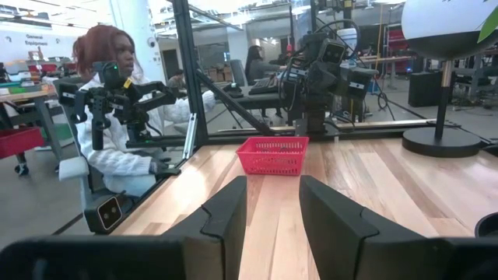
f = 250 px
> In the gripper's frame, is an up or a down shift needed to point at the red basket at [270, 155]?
down
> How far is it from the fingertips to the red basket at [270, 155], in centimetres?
43.1 centimetres
